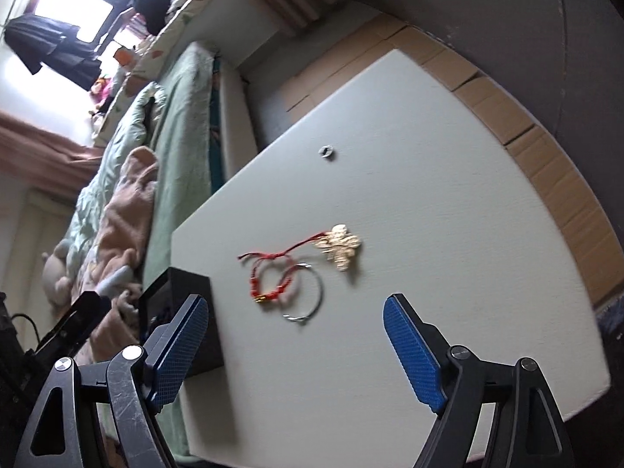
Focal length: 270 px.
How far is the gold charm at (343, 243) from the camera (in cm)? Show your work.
True size ~ 2.9 cm
Endpoints: (327, 259), (352, 235)
Apparent size = sqrt((352 - 327)**2 + (259 - 235)**2) = 35 px
Distance from the camera = focal length * true size / apparent size = 270 * 2.9 / 35 = 22.4 cm
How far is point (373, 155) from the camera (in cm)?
22.2
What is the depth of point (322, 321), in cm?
20.7
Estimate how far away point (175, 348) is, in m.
0.08
